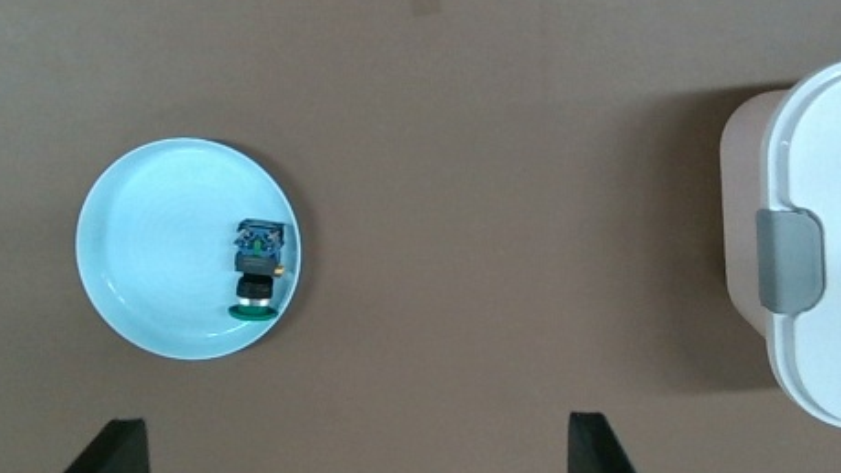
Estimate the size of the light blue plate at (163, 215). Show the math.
Actual span: about 18.5 cm
Opposite edges: (76, 249), (301, 249)
Span in the image = 301 - 76 = 225 px
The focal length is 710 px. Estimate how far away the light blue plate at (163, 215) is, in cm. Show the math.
Distance from the camera = focal length * actual span / span in the image = 710 * 18.5 / 225 = 58.4 cm
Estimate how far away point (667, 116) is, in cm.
57.7
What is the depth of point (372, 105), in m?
0.58
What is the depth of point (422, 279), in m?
0.59
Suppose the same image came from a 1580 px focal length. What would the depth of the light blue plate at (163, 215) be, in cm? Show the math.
Distance from the camera = focal length * actual span / span in the image = 1580 * 18.5 / 225 = 129.9 cm
